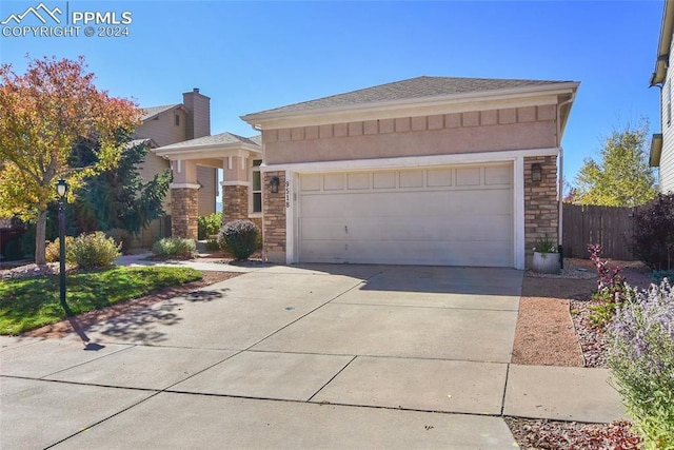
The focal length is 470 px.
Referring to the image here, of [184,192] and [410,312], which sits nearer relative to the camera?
[410,312]

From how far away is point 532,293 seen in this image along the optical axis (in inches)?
320

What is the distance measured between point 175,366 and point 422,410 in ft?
8.84

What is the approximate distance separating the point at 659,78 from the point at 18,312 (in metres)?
20.0

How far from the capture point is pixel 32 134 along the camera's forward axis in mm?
10305

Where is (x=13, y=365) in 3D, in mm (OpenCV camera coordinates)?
(-3583, 1550, 5219)

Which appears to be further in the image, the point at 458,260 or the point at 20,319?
the point at 458,260

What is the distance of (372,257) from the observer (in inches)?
483

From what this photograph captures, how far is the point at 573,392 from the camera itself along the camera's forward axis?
12.9ft

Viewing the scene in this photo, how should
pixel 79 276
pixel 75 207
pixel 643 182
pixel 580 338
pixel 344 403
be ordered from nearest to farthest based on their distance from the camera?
pixel 344 403 → pixel 580 338 → pixel 79 276 → pixel 75 207 → pixel 643 182

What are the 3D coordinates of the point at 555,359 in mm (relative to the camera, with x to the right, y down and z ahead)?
(2221, 1370, 4793)

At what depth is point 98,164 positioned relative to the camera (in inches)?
469

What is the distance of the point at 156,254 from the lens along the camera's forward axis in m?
14.7

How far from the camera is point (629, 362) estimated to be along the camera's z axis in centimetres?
295

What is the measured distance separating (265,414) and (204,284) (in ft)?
21.4

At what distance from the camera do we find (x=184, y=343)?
584 cm

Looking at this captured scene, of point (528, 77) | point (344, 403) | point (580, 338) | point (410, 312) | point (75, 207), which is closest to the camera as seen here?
point (344, 403)

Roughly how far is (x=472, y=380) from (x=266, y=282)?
6.11 m

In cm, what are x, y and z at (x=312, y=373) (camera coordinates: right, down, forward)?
(-24, 145, 461)

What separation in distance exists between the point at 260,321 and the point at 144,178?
635 inches

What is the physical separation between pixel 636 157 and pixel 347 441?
79.0 ft

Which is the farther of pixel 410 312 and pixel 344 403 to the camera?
pixel 410 312

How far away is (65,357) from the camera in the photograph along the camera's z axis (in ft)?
17.7
